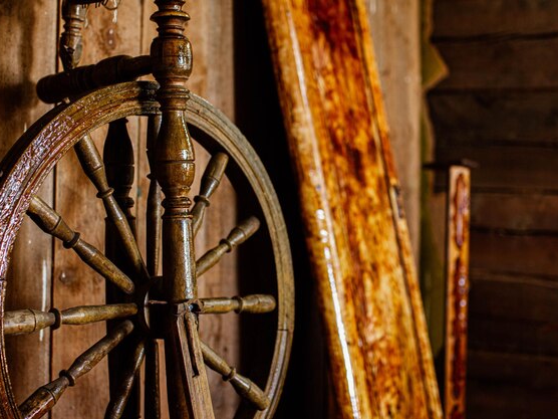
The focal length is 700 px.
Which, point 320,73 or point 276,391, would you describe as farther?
point 320,73

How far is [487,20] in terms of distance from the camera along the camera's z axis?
9.06 feet

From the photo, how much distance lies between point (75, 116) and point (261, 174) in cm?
45

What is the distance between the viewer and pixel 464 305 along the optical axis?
2310 millimetres

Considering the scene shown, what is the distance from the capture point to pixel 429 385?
2.06 m

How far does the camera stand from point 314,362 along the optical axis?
209 centimetres

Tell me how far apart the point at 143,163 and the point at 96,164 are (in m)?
0.45

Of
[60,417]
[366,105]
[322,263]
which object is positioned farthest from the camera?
[366,105]

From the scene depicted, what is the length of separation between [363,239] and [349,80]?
463 millimetres

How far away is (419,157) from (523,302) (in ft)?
2.30

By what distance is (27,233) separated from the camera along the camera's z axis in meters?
1.32

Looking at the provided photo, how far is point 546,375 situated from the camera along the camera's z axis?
2645 mm

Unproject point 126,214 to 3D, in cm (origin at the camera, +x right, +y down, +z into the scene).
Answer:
(-27, 1, 123)

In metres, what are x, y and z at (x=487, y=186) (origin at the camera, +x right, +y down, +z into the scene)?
(0.82, -0.09, 2.75)

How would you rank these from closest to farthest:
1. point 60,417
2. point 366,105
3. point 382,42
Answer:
point 60,417
point 366,105
point 382,42

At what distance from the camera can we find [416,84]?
2863mm

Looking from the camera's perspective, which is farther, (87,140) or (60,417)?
(60,417)

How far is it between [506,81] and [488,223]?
55 cm

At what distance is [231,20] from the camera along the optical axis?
6.03 ft

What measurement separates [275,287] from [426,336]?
826 millimetres

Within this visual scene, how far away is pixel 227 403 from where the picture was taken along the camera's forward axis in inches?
72.8

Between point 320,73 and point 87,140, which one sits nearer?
point 87,140

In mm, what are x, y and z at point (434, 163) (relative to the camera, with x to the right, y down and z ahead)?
(517, -154, 2344)
